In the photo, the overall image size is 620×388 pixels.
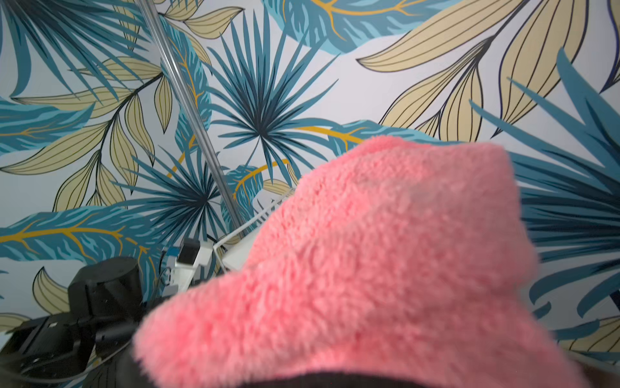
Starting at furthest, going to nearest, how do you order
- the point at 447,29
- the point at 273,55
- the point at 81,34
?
the point at 81,34 > the point at 273,55 > the point at 447,29

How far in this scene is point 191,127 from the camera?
2.704ft

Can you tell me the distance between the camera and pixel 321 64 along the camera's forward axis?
1.597ft

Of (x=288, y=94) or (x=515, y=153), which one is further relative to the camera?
(x=288, y=94)

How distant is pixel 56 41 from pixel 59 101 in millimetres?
139

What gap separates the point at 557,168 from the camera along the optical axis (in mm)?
343

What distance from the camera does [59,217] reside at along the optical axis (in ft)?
1.886

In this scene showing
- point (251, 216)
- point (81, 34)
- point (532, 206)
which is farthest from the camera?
point (251, 216)

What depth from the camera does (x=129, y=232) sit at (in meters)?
0.694

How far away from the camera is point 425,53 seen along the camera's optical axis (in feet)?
1.235

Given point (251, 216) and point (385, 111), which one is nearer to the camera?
point (385, 111)

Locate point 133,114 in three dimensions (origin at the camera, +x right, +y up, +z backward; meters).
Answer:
(-0.538, 0.222, -0.683)

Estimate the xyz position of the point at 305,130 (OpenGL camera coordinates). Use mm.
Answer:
(2, 152, -588)

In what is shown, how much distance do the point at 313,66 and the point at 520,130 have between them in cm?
39.9

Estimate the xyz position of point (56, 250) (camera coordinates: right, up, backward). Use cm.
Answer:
(-65.5, -14.7, -57.2)

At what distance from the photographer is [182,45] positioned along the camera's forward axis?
708mm

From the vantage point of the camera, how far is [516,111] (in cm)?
34.2

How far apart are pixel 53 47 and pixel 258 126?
1.735 ft

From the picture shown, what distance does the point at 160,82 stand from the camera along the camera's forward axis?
735mm

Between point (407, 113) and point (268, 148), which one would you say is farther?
point (268, 148)

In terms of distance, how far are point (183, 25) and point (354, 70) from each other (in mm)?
571

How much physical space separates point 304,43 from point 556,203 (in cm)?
54.6

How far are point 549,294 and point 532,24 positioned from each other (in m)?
0.451
